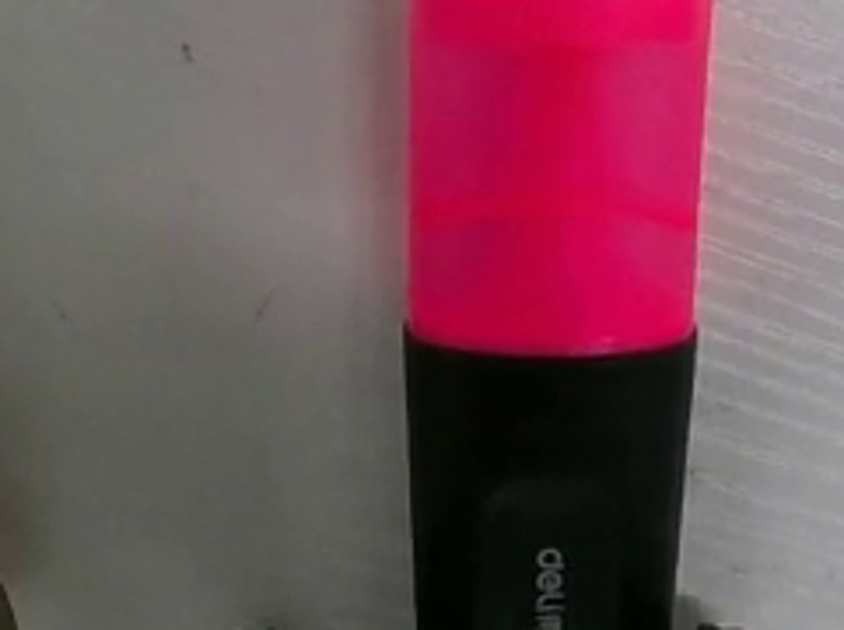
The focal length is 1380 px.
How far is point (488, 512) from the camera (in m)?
0.131
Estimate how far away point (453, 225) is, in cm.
12.1
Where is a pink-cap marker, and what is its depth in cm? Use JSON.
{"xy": [558, 78], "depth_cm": 11.3}
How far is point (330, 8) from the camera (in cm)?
12.5
